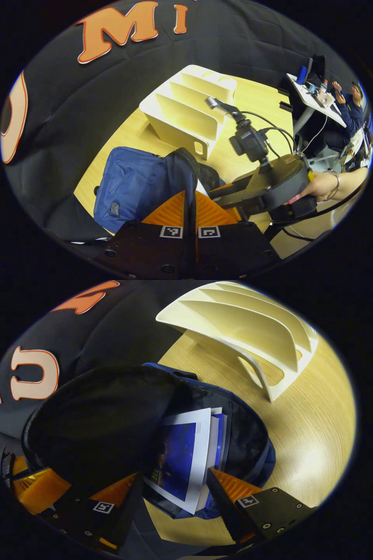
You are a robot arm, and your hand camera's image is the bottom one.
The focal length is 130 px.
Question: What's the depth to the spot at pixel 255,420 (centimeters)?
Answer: approximately 17.0cm

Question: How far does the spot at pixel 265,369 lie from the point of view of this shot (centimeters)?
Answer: approximately 18.2cm

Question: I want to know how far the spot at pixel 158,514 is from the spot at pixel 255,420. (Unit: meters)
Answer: approximately 0.395m

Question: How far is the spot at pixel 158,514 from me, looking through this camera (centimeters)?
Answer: approximately 27.7cm

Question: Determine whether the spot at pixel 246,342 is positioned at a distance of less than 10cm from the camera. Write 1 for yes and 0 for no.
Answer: 0

